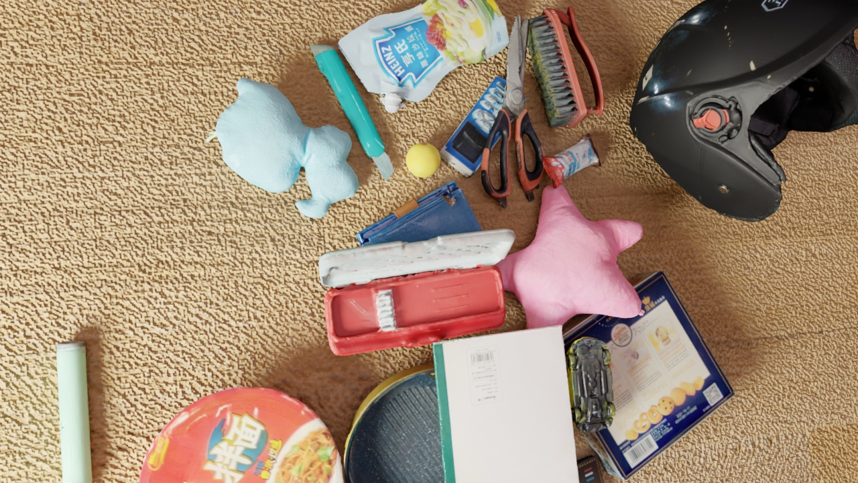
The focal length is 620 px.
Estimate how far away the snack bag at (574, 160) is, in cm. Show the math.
Edge pixels: (546, 173), (595, 148)
Real span ≈ 6.8 cm
Span in the image = √((595 - 546)² + (173 - 148)²) = 55 px
Distance = focal length · real span / span in the image = 620 · 6.8 / 55 = 76.7 cm
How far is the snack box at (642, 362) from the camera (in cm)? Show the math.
Edge pixels: (588, 316), (672, 443)
Real span ≈ 18.4 cm
Span in the image = √((672 - 588)² + (443 - 316)²) = 152 px
Distance = focal length · real span / span in the image = 620 · 18.4 / 152 = 75.1 cm
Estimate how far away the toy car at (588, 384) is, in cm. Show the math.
Edge pixels: (585, 336), (595, 431)
Real span ≈ 10.7 cm
Span in the image = √((595 - 585)² + (431 - 336)²) = 96 px
Distance = focal length · real span / span in the image = 620 · 10.7 / 96 = 69.1 cm
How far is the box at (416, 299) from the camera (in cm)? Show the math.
Edge pixels: (318, 265), (515, 240)
Real span ≈ 21.1 cm
Span in the image = √((515 - 318)² + (265 - 240)²) = 199 px
Distance = focal length · real span / span in the image = 620 · 21.1 / 199 = 65.7 cm
